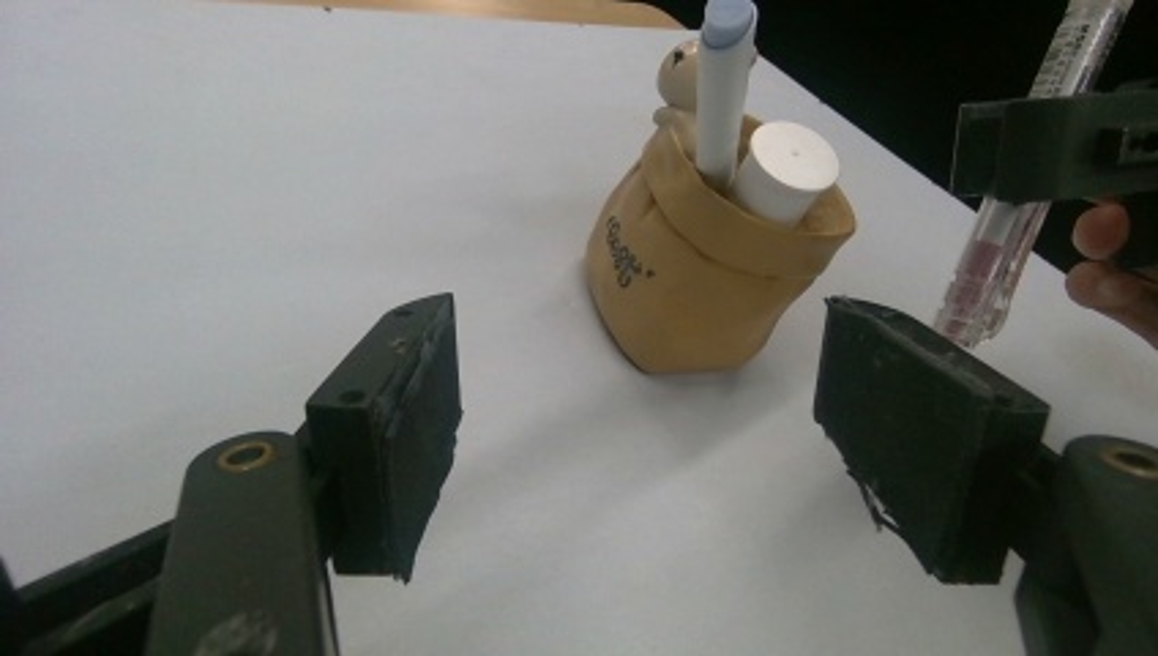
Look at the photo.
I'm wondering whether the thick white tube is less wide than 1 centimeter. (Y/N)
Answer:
N
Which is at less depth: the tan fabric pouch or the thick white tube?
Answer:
The closer one is the thick white tube.
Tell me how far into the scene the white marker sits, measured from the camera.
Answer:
That's 14.2 centimeters.
